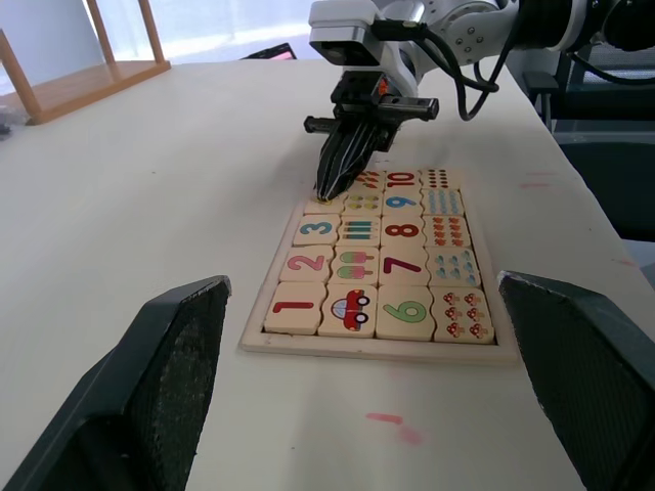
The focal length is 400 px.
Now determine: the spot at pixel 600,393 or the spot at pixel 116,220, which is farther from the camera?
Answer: the spot at pixel 116,220
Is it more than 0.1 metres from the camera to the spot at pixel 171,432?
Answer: no
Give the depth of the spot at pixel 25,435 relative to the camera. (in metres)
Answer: roughly 0.171 metres
